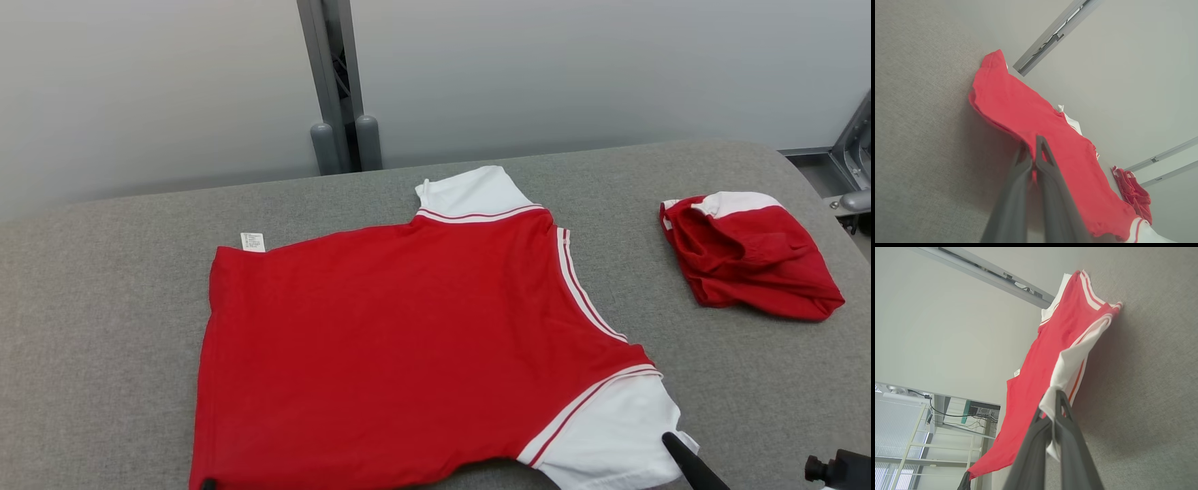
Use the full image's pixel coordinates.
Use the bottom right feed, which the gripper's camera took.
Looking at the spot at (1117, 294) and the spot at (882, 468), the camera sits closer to the spot at (1117, 294).
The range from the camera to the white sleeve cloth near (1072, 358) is 5.0 inches.
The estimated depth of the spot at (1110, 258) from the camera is 8.6 inches.
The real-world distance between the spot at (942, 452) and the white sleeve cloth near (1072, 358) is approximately 94.8 inches.
